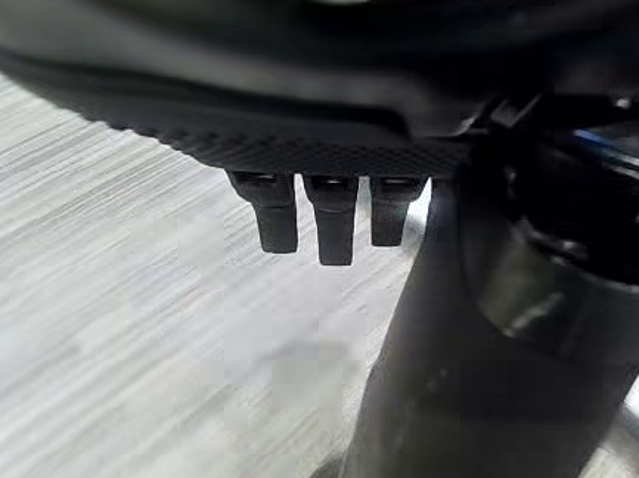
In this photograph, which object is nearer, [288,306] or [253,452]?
[253,452]

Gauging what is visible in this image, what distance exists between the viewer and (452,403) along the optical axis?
0.064 m

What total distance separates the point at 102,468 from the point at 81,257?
269 mm

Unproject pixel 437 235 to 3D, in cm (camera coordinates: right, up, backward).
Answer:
(1.8, 0.0, -6.6)

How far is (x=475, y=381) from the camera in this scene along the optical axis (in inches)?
2.39

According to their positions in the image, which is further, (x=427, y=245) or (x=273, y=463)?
(x=273, y=463)

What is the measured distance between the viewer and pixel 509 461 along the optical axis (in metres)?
0.062

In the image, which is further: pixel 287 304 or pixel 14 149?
pixel 14 149

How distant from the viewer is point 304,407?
0.531m

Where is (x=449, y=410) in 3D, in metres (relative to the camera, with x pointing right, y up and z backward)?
(0.019, -0.026, -0.064)

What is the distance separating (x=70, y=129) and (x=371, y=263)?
509 millimetres

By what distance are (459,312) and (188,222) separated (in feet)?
2.089

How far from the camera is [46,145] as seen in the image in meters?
0.746

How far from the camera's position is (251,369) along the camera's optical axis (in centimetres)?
55.8

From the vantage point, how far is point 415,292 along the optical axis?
0.070m

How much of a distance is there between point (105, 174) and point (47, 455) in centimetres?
37.6

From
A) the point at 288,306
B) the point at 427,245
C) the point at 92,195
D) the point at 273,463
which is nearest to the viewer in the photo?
the point at 427,245

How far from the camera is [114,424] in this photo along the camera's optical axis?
1.782ft

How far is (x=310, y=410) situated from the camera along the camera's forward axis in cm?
52.9

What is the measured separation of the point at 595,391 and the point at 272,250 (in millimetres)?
129

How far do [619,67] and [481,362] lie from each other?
0.041m

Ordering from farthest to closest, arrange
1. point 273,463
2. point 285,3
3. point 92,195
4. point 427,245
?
point 92,195 → point 273,463 → point 427,245 → point 285,3

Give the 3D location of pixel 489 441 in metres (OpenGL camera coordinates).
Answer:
(0.025, -0.030, -0.063)
